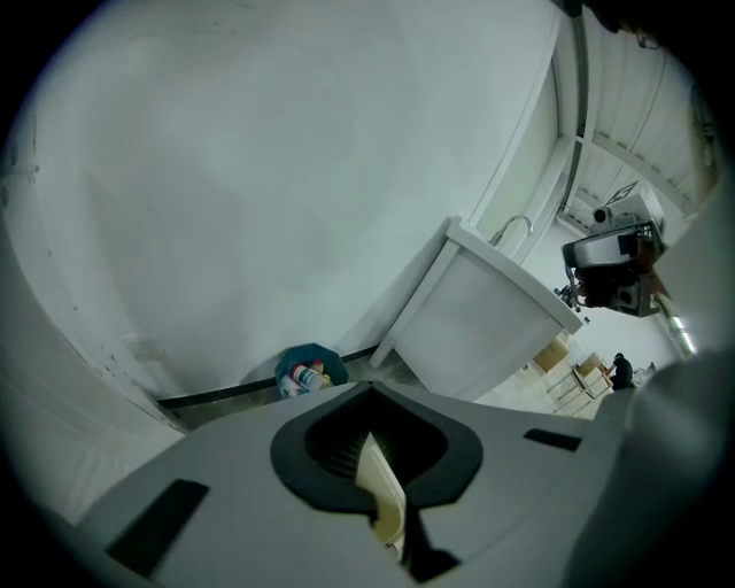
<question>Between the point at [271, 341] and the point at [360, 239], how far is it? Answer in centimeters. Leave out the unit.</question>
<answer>38.1</answer>
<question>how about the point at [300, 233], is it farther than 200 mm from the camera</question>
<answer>yes</answer>
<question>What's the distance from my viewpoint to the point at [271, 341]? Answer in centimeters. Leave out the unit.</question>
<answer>46.1</answer>
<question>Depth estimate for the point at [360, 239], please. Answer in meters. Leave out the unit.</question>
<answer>0.405</answer>
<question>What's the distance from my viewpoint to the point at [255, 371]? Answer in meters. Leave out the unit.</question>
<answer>0.509</answer>
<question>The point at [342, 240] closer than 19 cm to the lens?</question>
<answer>no</answer>
